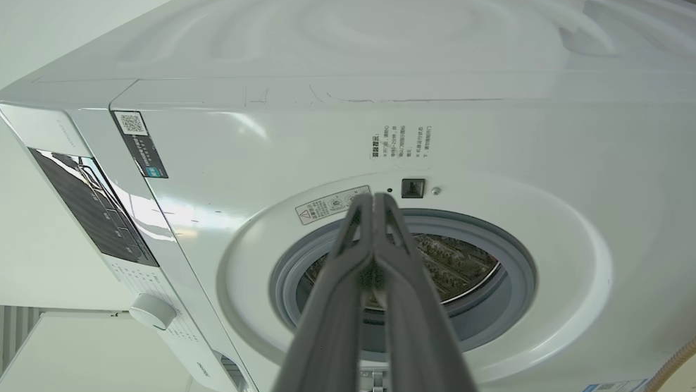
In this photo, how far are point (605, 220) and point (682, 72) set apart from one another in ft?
0.489

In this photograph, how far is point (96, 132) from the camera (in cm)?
29.0

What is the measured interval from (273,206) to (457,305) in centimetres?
41.2

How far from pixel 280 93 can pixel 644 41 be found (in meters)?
0.405

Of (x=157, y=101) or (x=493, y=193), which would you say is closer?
(x=157, y=101)

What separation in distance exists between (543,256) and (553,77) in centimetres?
21.3

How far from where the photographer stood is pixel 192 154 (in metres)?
0.297

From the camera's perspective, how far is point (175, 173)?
0.313 m

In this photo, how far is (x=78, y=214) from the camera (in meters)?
0.376

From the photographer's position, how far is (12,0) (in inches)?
29.90

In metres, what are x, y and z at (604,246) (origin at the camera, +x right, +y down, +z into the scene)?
(0.270, 0.054, 0.346)

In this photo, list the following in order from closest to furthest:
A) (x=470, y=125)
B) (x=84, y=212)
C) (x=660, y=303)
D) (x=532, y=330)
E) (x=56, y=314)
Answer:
(x=470, y=125) < (x=84, y=212) < (x=660, y=303) < (x=532, y=330) < (x=56, y=314)

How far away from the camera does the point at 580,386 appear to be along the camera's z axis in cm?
58.5

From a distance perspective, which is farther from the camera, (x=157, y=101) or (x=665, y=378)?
(x=665, y=378)

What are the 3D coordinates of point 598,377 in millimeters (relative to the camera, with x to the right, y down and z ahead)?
(431, 314, 565)

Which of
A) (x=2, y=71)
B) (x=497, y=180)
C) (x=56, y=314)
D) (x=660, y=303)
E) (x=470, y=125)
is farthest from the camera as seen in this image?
(x=56, y=314)

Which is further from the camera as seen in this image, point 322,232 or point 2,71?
point 2,71

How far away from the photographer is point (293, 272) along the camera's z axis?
419 millimetres

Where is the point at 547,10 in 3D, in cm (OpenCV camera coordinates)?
(29.3, -27.5, 47.6)

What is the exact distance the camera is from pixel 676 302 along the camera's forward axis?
412 millimetres

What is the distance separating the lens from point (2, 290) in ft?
4.919

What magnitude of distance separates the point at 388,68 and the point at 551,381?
595mm

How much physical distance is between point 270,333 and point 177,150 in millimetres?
342
